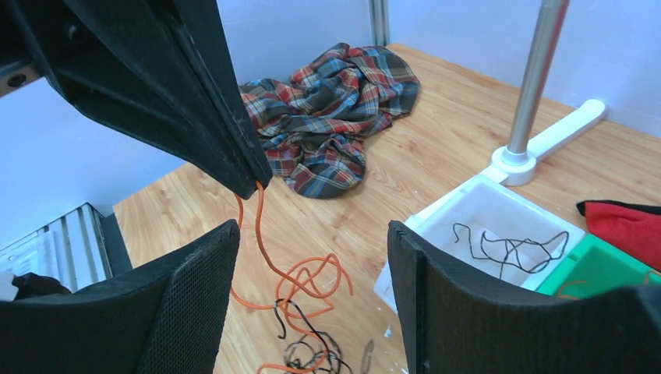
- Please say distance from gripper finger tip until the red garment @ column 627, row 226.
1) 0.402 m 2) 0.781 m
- 1
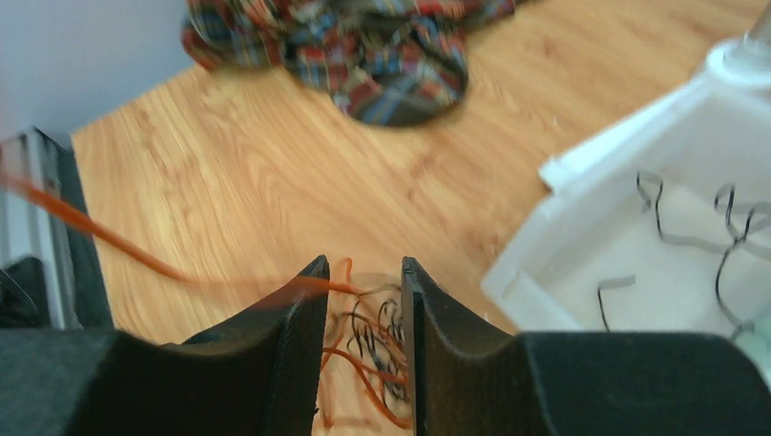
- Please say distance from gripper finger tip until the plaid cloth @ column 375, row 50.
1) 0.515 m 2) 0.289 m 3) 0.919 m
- 2
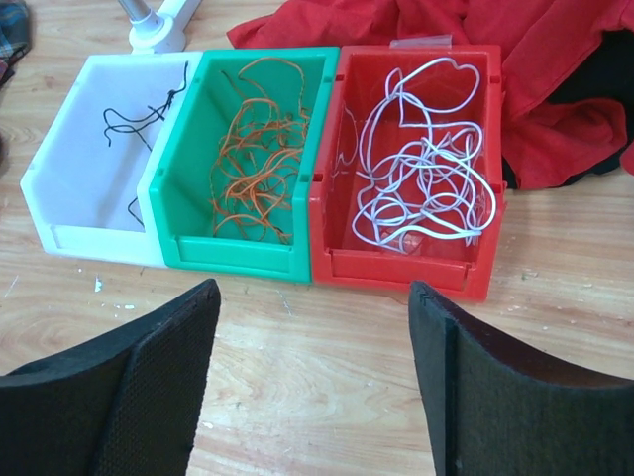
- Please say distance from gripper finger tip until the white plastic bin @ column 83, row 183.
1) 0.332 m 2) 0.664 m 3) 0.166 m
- 1
